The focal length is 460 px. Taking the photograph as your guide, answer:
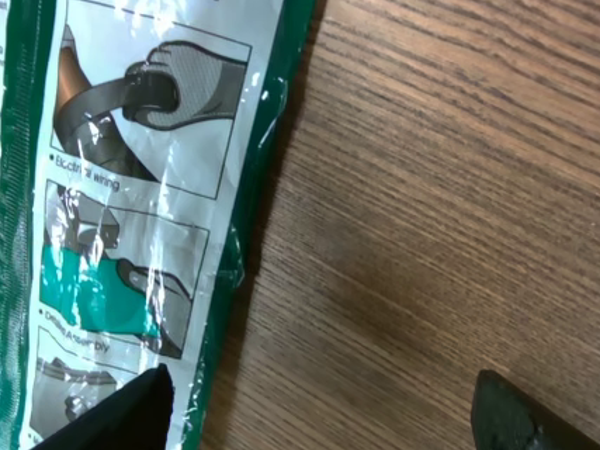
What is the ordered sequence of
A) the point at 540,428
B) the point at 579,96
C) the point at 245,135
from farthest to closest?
the point at 245,135 > the point at 579,96 > the point at 540,428

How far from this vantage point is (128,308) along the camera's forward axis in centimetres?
12.9

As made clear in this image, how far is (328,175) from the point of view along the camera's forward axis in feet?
0.381

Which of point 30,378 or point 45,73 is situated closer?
point 45,73

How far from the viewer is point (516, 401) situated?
0.075 metres

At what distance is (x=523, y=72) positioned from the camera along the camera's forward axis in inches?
3.77

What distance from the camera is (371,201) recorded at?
0.370 feet

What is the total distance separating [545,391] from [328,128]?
82mm

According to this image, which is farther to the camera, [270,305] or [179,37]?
[270,305]

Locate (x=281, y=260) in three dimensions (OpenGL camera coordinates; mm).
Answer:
(-5, -10, -125)

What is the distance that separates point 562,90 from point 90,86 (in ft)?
0.369

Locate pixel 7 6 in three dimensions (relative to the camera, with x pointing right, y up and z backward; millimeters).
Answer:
(-81, 61, -129)

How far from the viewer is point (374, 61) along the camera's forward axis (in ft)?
0.352

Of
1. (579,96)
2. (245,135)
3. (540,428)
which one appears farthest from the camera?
(245,135)

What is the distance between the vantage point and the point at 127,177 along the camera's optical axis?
12.0 cm

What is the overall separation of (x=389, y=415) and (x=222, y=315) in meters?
0.053

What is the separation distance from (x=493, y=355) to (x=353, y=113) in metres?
0.068

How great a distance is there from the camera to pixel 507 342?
106mm

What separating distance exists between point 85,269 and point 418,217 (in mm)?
92

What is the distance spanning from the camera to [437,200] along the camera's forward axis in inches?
4.20

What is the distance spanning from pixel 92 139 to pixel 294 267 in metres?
0.063

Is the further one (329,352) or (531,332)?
(329,352)

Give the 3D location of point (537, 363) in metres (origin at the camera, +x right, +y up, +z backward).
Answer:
(0.056, -0.032, -0.104)
